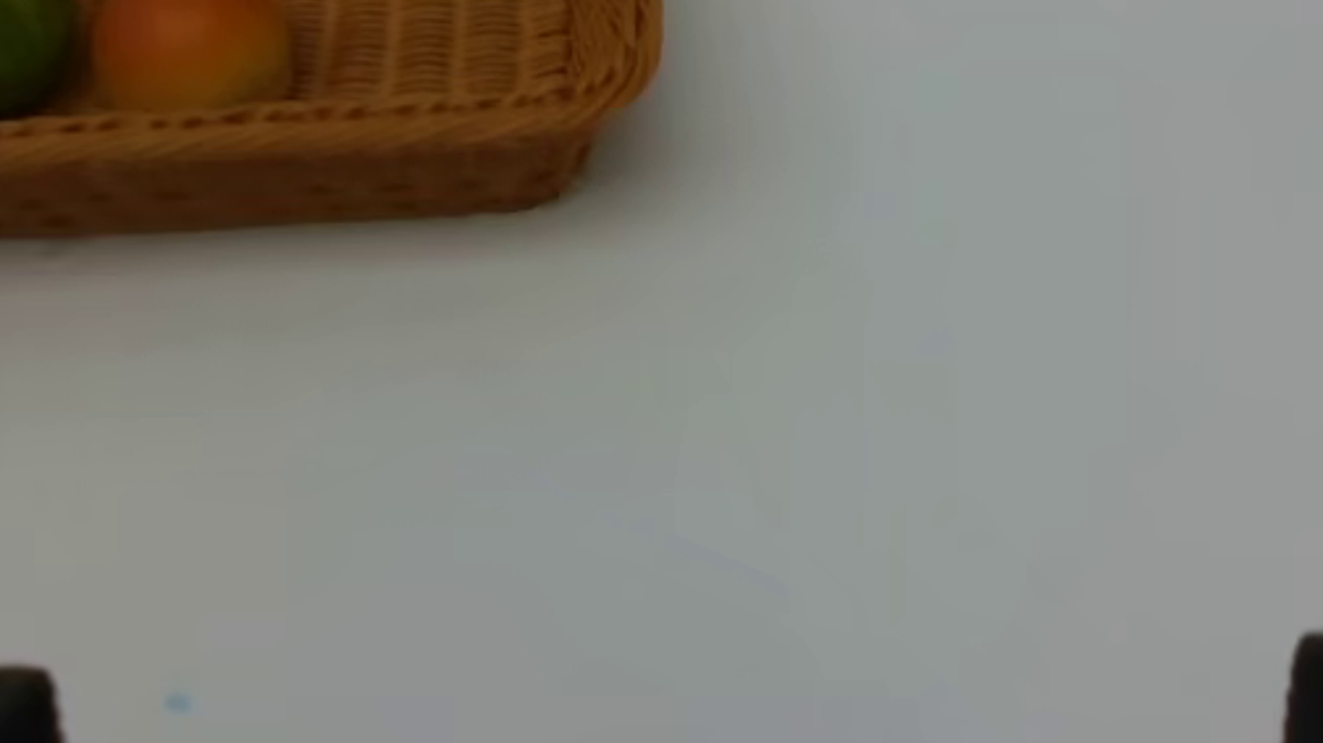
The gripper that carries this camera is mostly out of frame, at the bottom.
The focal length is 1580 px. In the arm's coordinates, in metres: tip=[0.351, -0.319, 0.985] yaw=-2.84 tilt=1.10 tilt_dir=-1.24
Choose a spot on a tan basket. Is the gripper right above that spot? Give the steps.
Tan basket: pixel (255, 177)
Where the gripper would land: below the image
Offset right in the image ≈ -0.136 m
Offset up in the image ≈ 0.317 m
Image right, in the arm's axes = (cos(yaw), sin(yaw)) = (cos(-2.84), sin(-2.84)) = (-0.955, -0.297)
Image up, in the arm's axes = (-sin(yaw), cos(yaw)) = (0.297, -0.955)
Move = offset right × image right + offset up × image up = -0.136 × (-0.955, -0.297) + 0.317 × (0.297, -0.955) = (0.224, -0.262) m
New position = tip + move = (0.351, -0.319) + (0.224, -0.262) = (0.575, -0.581) m
Distance to move = √(0.224² + (-0.262)²) = 0.345 m
Lined up (within 0.02 m)? 0.345 ≥ 0.02, so no
